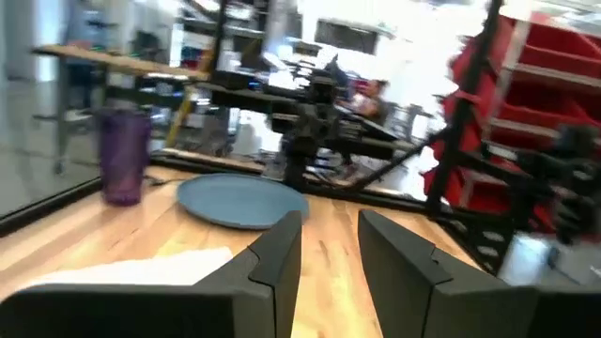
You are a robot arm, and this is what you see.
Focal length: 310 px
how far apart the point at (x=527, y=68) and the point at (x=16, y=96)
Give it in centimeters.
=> 501.9
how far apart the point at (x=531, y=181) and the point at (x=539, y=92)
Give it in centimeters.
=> 62.4
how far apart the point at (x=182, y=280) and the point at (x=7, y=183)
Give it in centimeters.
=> 270.0
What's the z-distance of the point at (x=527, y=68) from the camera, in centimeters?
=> 105.9
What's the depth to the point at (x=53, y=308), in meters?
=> 0.034
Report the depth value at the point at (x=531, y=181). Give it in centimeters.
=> 72.8
